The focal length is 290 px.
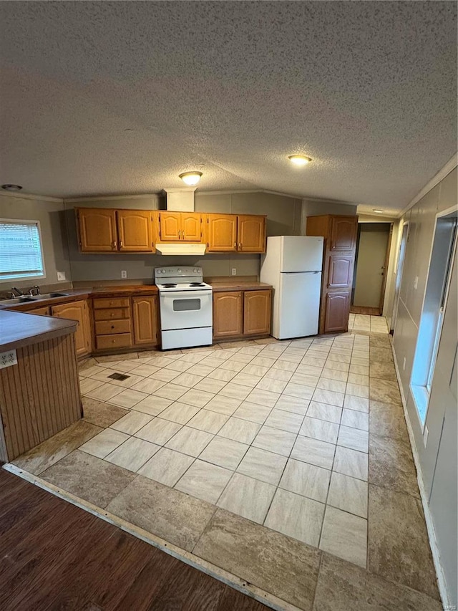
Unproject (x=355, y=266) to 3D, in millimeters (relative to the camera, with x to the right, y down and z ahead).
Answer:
(3038, -947, 7020)

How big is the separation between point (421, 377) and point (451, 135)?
1834 mm

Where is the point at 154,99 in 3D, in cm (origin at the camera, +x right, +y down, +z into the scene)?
(-43, -120, 171)

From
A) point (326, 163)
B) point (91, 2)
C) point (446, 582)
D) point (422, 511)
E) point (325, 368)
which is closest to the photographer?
point (91, 2)

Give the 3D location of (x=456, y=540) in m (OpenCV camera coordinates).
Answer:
(0.92, 0.95, 1.19)

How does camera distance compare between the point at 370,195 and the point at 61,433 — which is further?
the point at 370,195

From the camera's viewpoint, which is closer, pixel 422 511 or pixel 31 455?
pixel 422 511

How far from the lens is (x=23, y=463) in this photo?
1987 mm

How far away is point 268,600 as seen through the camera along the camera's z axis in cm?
123

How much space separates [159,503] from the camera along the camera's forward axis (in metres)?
1.69

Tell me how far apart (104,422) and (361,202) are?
16.1 feet

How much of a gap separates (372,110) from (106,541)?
2.61 meters

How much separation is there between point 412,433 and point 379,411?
424mm

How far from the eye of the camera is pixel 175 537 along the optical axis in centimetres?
149

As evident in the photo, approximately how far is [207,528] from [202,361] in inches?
91.4

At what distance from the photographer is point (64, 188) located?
11.8 feet

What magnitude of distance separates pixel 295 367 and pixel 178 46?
3.20m

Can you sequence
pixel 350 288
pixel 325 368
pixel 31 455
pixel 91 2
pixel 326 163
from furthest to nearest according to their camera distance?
pixel 350 288
pixel 325 368
pixel 326 163
pixel 31 455
pixel 91 2

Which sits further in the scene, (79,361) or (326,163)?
(79,361)

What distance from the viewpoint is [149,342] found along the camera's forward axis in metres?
4.15

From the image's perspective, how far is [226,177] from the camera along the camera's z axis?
3881 mm

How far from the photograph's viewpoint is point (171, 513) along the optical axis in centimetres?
163

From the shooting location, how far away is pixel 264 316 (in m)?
4.70
